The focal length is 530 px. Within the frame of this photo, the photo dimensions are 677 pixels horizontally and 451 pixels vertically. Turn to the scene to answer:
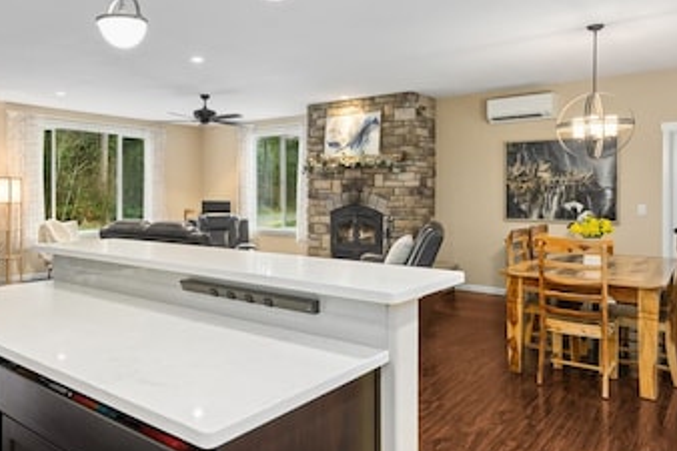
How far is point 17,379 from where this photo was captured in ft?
4.61

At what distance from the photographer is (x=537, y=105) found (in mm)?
6349

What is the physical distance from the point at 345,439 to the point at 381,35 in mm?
3659

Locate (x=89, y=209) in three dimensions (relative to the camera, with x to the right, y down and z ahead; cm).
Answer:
(-406, -27, 822)

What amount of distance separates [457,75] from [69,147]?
19.6 feet

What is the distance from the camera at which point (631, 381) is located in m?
3.93

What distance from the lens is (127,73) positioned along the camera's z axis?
18.2 feet

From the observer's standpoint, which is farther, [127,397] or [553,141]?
[553,141]

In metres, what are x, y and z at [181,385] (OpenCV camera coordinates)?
(-0.36, 0.36, 1.19)

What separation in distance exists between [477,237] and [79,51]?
5141 mm

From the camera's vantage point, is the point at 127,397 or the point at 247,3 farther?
the point at 247,3

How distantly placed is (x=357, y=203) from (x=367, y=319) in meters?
5.89

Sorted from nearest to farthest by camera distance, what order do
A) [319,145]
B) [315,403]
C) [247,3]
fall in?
[315,403], [247,3], [319,145]

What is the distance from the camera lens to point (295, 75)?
575cm

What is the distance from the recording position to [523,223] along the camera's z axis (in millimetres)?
6701

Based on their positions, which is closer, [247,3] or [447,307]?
[247,3]

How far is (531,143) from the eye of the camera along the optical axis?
21.6ft

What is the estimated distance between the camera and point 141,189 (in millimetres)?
8934

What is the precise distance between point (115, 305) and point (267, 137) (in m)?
7.43

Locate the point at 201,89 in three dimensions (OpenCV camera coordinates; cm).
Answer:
(-173, -171, 639)

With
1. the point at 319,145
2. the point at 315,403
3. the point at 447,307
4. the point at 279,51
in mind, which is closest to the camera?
the point at 315,403

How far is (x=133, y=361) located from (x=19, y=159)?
7.25 meters

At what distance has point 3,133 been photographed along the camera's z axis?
706 centimetres
